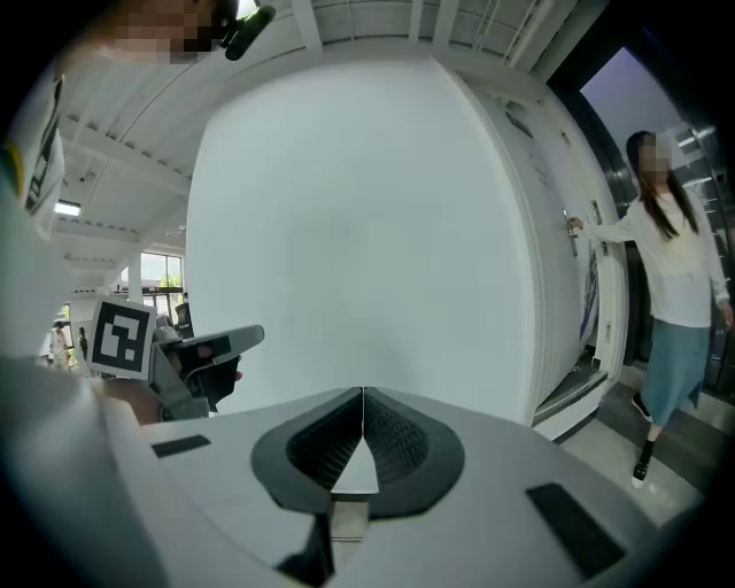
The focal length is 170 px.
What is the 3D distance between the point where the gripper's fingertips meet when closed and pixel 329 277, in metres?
0.471

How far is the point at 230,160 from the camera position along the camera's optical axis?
21.47 inches

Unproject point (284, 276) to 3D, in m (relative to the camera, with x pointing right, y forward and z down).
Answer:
(-0.283, 0.555, -0.069)

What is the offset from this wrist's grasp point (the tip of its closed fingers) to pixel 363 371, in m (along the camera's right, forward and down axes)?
(-0.007, 0.449, 0.200)

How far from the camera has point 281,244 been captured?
551 millimetres

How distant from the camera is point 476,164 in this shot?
502 millimetres

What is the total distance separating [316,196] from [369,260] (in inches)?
11.50

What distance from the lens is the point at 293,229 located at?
547 mm

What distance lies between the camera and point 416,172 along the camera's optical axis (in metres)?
0.518

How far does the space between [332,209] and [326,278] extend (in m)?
0.233

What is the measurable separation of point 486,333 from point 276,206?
34.41 inches

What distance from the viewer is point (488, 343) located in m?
0.531

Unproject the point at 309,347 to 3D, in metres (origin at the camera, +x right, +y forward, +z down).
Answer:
(-0.197, 0.561, 0.174)

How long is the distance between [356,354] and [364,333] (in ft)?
0.249

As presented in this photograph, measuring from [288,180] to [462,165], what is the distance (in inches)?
25.36

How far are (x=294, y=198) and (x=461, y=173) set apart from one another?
1.991ft

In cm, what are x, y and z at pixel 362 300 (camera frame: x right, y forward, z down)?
(-1.7, 54.6, 1.3)

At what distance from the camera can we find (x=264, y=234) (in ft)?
1.813

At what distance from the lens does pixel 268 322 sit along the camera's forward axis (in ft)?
1.856

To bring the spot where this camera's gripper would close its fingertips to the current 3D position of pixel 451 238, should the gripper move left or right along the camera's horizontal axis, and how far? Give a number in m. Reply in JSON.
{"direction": "right", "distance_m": 0.284}

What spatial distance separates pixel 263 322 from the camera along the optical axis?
0.567m

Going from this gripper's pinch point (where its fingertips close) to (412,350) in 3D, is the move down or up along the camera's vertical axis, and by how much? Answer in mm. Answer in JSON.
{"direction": "down", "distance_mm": 126}
